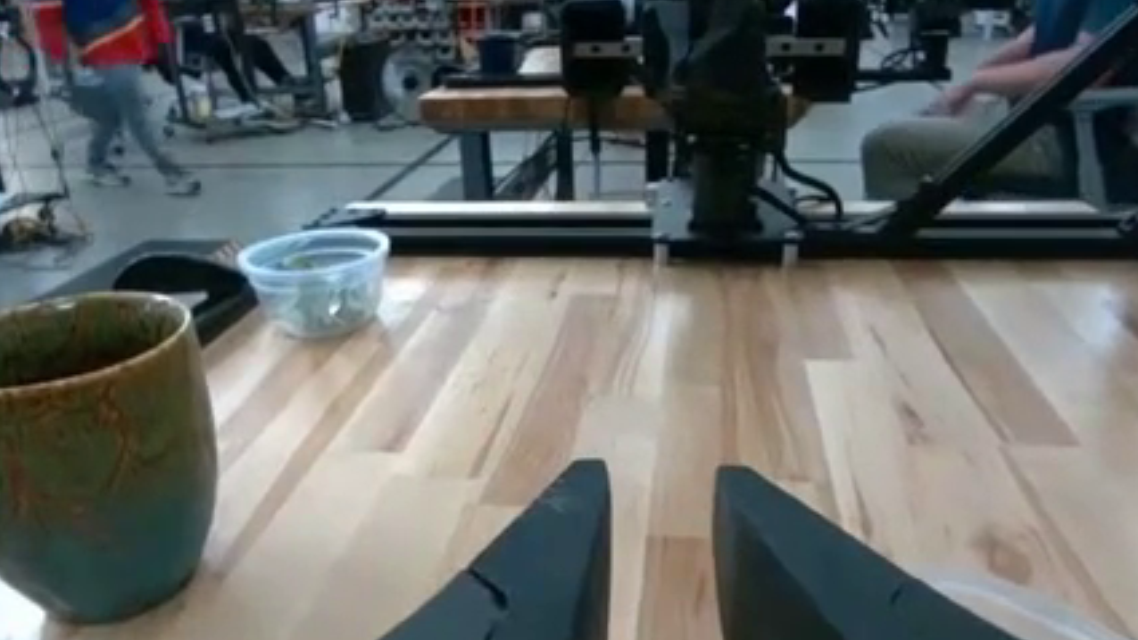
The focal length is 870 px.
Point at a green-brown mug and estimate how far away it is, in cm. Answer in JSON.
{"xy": [54, 394], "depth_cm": 28.8}
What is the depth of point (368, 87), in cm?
471.1
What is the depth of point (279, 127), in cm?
493.8
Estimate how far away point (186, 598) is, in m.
0.362
